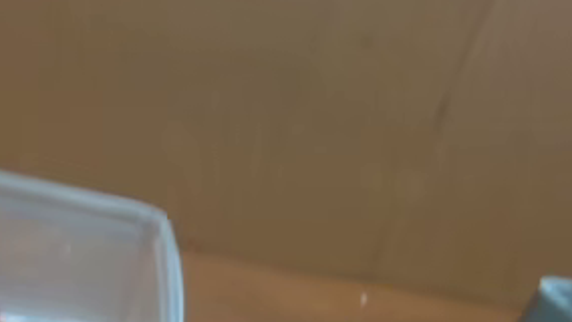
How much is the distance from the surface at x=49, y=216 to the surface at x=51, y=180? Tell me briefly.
That's roughly 18.2 cm.
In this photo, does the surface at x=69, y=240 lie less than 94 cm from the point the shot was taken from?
Yes
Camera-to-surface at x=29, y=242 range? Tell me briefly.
The camera is 42.1 cm from the surface at x=29, y=242.
